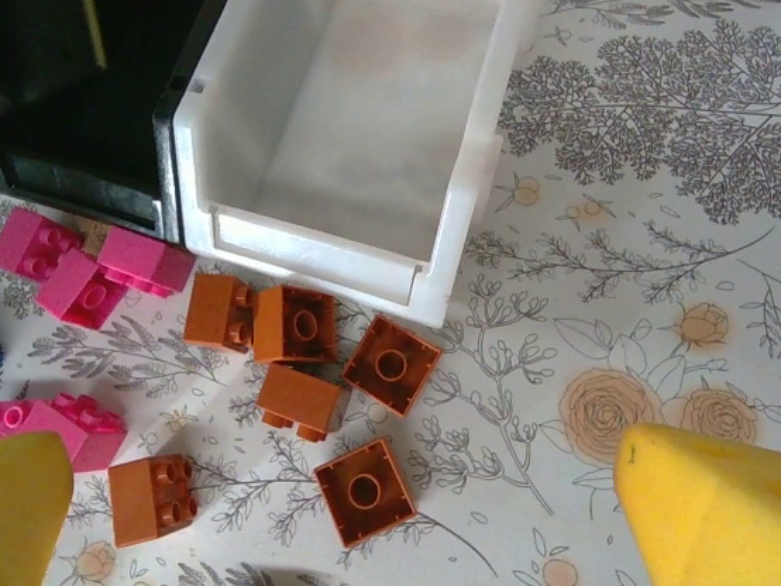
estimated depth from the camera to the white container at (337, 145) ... 11 in
